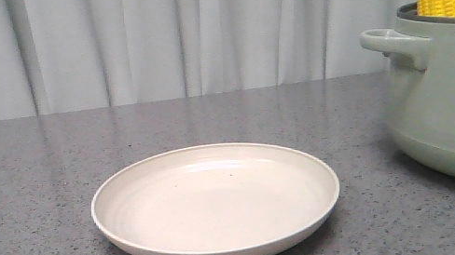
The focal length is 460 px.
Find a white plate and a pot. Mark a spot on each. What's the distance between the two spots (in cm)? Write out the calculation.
White plate: at (241, 201), depth ≈ 37.7 cm
Pot: at (450, 113), depth ≈ 35.1 cm
Difference in the image plane ≈ 17.2 cm
Depth difference = 37.7 - 35.1 = 2.6 cm
Straight-line distance = √(difference in the image plane² + depth difference²) = √(17.2² + 2.6²) = 17.4 cm
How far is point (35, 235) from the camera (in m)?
0.370
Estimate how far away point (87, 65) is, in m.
0.742
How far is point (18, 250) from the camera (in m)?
0.349
